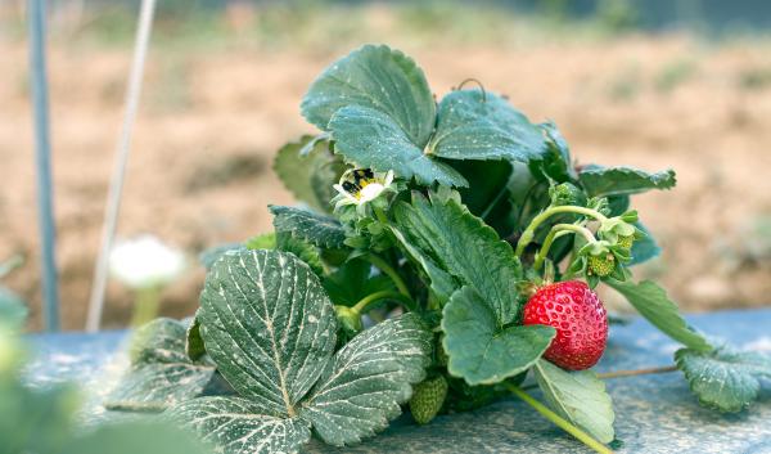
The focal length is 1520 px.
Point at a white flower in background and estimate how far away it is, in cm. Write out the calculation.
Location: (145, 263)
Endpoints: (109, 260), (184, 265)
Size in the image = √((184 − 109)² + (265 − 260)²) = 75 px
True size ≈ 3.0 cm
Distance = focal length × true size / size in the image = 1520 × 3.0 / 75 = 60.8 cm
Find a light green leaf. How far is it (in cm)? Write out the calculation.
Location: (267, 327)
Endpoints: (244, 251), (292, 413)
Size in the image = √((292 − 244)² + (413 − 251)²) = 169 px
True size ≈ 5.9 cm
Distance = focal length × true size / size in the image = 1520 × 5.9 / 169 = 53.1 cm
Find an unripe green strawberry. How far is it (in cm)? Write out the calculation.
Location: (428, 399)
Endpoints: (416, 422), (441, 376)
Size in the image = √((441 − 416)² + (422 − 376)²) = 52 px
True size ≈ 1.9 cm
Distance = focal length × true size / size in the image = 1520 × 1.9 / 52 = 55.5 cm
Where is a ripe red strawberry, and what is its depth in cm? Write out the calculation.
Location: (571, 323)
Endpoints: (550, 284), (593, 364)
Size in the image = √((593 − 550)² + (364 − 284)²) = 91 px
True size ≈ 3.2 cm
Distance = focal length × true size / size in the image = 1520 × 3.2 / 91 = 53.5 cm
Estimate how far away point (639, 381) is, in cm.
63.0
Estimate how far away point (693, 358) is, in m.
0.597
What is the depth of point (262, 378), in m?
0.536
